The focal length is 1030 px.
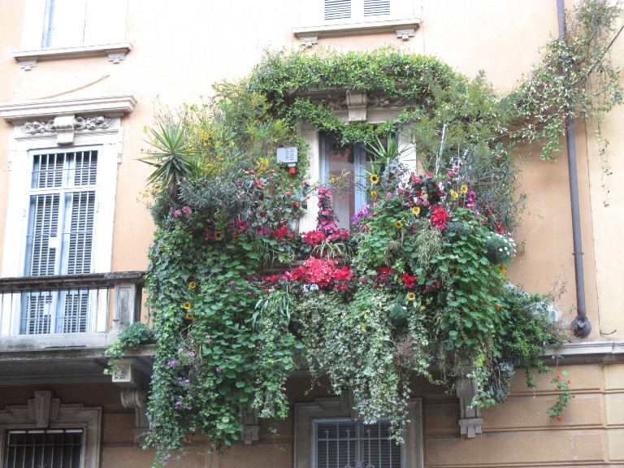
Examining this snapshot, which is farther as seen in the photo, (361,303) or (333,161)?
(333,161)

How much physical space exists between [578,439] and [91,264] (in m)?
6.27

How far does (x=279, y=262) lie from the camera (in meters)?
11.9

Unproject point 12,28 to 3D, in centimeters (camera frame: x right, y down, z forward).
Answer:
(-416, -286, 1436)

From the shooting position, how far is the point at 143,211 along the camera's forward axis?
43.1ft

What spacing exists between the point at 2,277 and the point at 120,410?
87.6 inches

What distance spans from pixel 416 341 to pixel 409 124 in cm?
318

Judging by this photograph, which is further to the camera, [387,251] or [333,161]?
[333,161]

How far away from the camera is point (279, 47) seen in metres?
13.6

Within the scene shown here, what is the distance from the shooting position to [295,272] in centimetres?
1154

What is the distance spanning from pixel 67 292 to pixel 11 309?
73 centimetres

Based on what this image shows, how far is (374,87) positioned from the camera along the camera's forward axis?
1267 cm

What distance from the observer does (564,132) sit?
1253 cm

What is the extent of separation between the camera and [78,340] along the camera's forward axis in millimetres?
11789

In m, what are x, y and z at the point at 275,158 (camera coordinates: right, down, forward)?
(-0.44, -0.93, 12.59)

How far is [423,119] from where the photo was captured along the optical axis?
1210 centimetres

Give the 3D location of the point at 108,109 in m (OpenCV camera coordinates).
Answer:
(-2.67, -1.64, 13.55)

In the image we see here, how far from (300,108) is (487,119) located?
2299mm

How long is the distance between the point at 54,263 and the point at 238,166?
122 inches

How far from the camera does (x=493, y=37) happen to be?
43.3 feet
